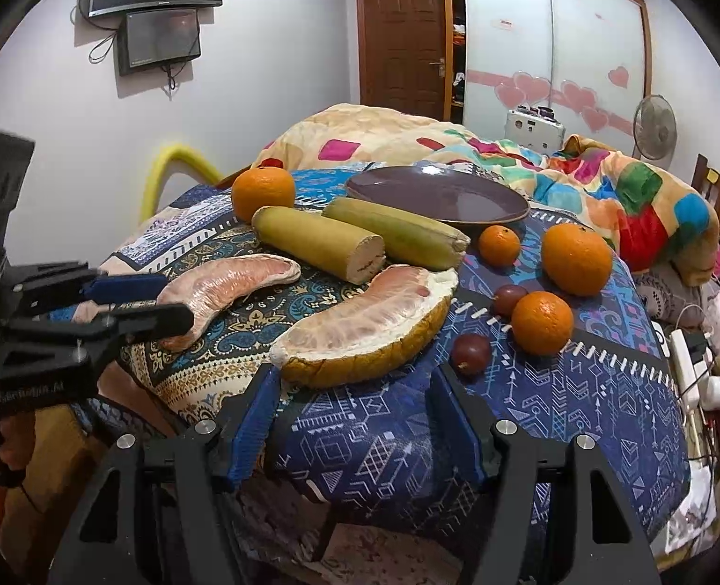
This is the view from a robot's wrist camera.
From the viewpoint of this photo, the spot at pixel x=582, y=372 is 4.9 in away.
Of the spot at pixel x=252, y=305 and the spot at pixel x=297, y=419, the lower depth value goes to the spot at pixel x=297, y=419.
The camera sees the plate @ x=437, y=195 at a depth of 11.8 in.
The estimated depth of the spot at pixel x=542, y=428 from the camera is 3.9 in.
